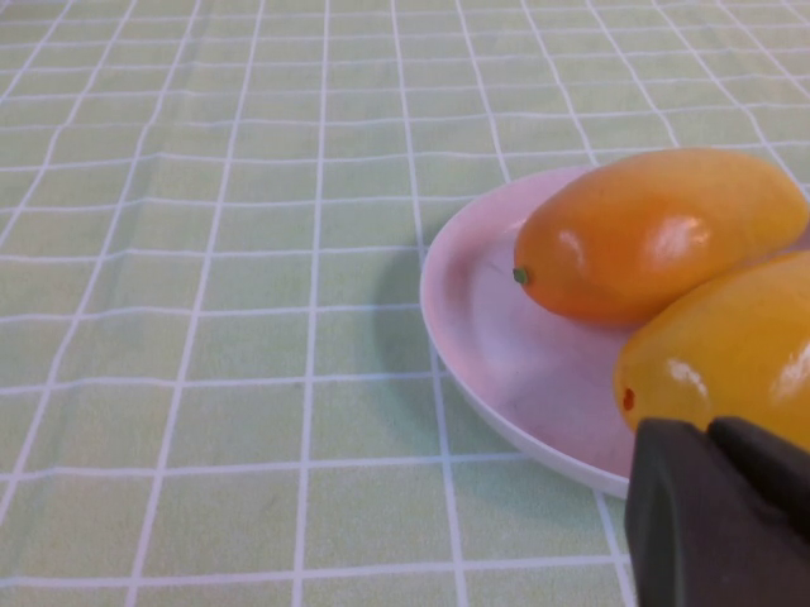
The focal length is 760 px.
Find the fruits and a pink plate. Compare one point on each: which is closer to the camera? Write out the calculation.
Fruits: at (658, 233), depth ≈ 26.5 cm
Pink plate: at (487, 343), depth ≈ 29.2 cm
Compare the depths: 26.5 < 29.2
Closer to the camera: fruits
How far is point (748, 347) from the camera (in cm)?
21.9
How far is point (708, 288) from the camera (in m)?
0.248
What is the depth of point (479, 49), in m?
0.491
